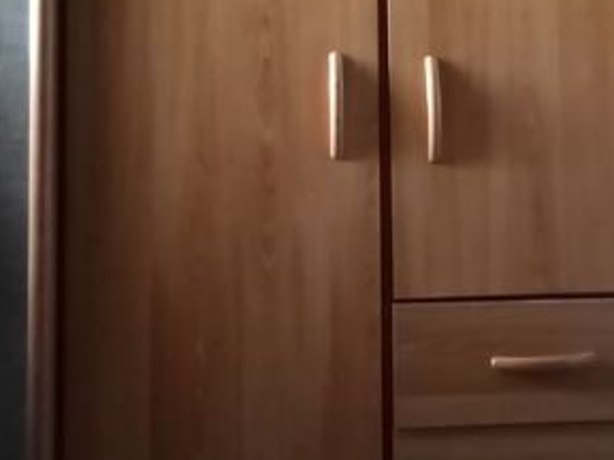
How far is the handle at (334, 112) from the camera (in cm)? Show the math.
Opposite edges: (335, 50), (334, 161)
True span ≈ 17.5 cm
Span in the image = √((335 - 334)² + (161 - 50)²) = 111 px
Focal length ≈ 1020 px
Depth = focal length × true span / span in the image = 1020 × 17.5 / 111 = 160.8 cm
